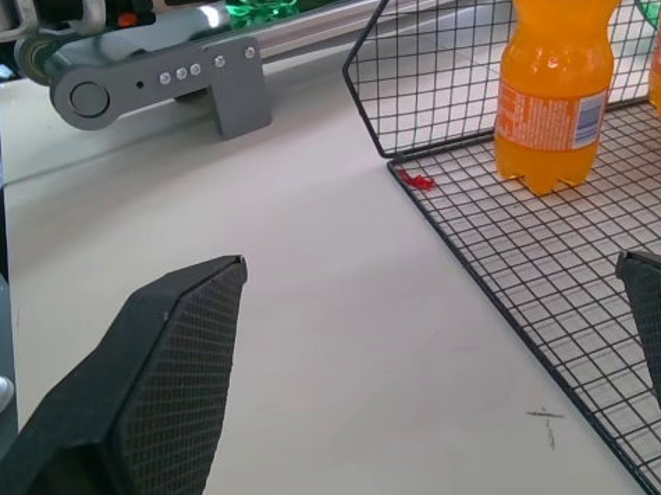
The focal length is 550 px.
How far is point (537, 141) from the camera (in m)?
0.314
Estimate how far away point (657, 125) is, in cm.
39.2
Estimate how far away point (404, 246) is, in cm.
30.2
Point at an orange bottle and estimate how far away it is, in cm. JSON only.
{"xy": [558, 61], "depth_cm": 29.0}
